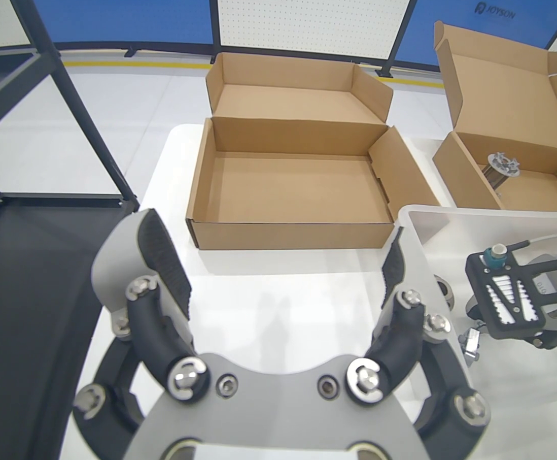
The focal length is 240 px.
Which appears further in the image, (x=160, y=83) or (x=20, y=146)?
(x=160, y=83)

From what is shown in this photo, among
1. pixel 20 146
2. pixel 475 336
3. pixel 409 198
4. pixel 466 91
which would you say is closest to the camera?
pixel 475 336

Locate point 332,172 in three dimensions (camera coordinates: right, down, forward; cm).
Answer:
(9.5, -10.1, 43.1)

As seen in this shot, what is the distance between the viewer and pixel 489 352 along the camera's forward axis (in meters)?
0.30

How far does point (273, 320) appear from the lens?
286 millimetres

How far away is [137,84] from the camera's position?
4.904 feet

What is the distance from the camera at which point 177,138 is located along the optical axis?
17.43 inches

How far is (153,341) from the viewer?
0.239ft

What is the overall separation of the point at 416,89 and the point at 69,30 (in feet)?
8.70

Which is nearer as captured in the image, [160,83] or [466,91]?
[466,91]

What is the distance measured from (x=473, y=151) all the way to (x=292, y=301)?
1.537ft

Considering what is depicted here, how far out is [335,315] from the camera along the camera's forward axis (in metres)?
0.30

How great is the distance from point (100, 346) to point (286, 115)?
424 millimetres

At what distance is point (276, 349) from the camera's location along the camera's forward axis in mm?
270

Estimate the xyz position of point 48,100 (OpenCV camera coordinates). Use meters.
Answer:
(-1.436, -0.802, 1.326)

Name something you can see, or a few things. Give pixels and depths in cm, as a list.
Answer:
- black metal rack (11, 273): 43.6 cm

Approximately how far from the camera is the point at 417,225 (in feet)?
0.98

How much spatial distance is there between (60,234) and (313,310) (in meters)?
0.57
